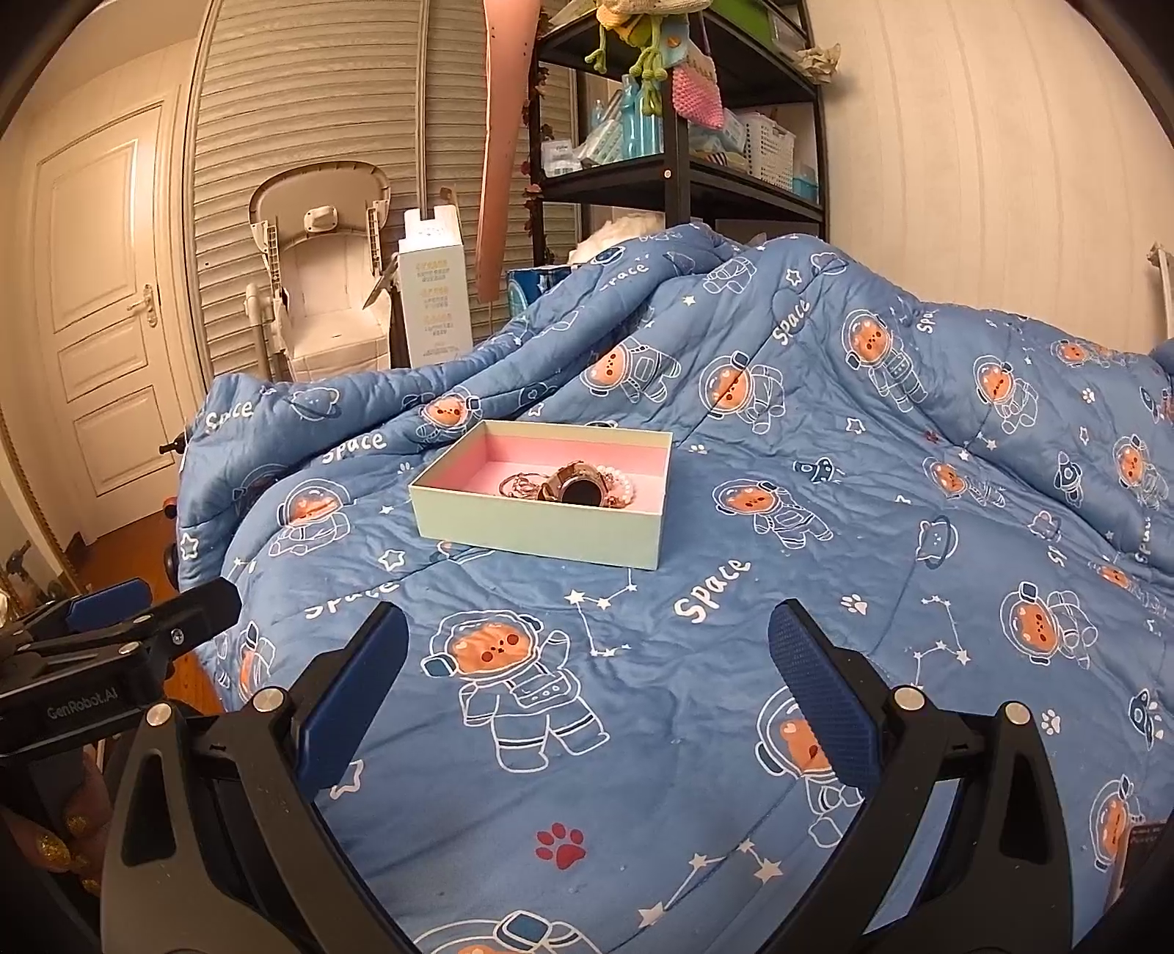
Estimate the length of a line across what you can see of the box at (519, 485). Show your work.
True span ≈ 21.8 cm
Opposite edges: (420, 474), (663, 501)
Apparent span = sqrt((663 - 420)^2 + (501 - 474)^2) = 244 px
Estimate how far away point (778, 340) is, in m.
0.485
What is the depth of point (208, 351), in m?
1.074
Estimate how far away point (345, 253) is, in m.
1.221
